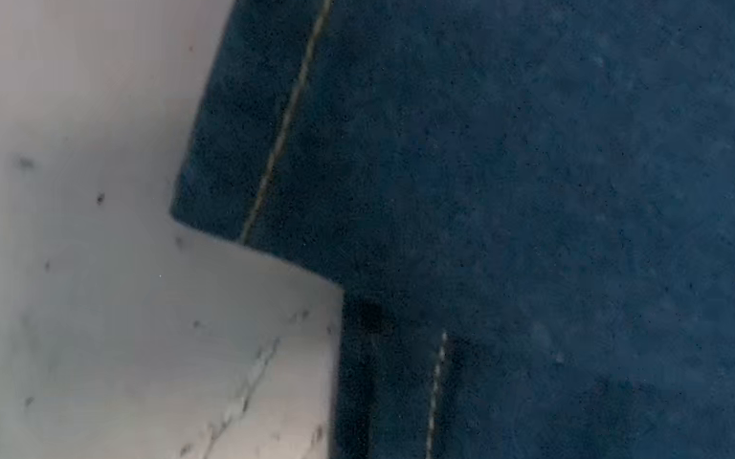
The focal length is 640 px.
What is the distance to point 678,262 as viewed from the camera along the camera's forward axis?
0.123m

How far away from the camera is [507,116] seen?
11.5cm

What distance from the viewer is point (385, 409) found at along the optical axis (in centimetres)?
12.9

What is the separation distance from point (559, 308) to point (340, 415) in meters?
0.046

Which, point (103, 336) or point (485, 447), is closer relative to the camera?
point (103, 336)

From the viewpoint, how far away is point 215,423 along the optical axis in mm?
121

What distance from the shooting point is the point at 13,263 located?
0.107m

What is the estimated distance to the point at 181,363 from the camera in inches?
4.65

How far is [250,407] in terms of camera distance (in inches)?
4.86

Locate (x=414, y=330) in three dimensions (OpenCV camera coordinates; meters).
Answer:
(0.008, 0.018, 0.128)

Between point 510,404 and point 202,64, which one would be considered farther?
point 510,404

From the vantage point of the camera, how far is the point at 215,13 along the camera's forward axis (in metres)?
0.113

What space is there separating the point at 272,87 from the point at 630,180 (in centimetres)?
6.5

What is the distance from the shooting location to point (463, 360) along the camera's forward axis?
131 millimetres

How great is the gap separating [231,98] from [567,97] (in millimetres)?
59

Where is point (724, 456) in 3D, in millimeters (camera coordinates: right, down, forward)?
(72, 43, 143)

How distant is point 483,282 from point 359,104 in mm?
39

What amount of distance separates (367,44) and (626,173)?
5.0cm

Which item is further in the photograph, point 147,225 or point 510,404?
point 510,404

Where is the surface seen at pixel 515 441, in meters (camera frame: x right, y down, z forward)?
(0.028, 0.039, 0.135)

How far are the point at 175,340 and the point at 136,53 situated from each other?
0.050 meters
